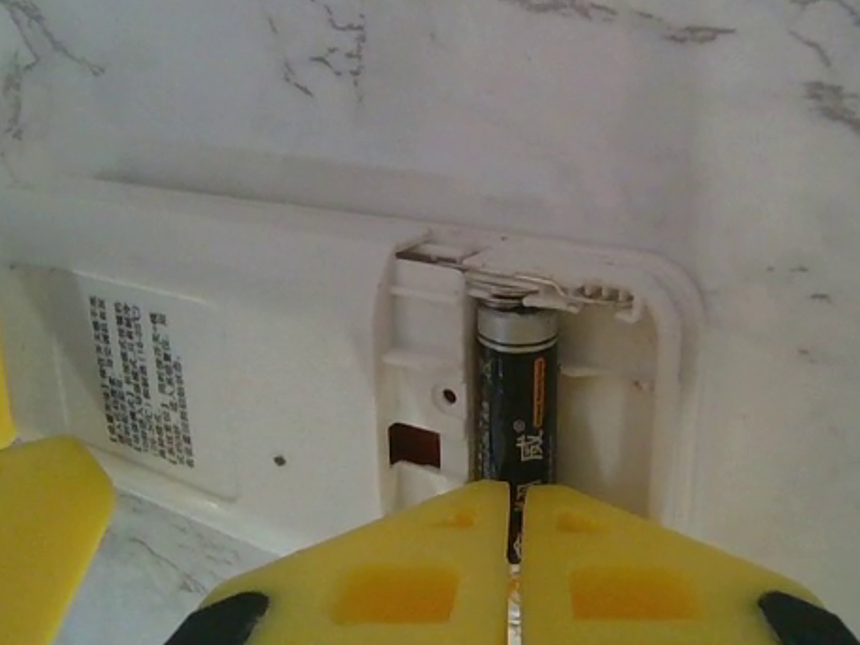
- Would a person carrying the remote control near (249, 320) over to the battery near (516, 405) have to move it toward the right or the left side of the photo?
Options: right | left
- right
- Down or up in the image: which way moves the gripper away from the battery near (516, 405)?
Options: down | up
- down
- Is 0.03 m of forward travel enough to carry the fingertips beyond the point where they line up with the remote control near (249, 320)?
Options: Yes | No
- Yes
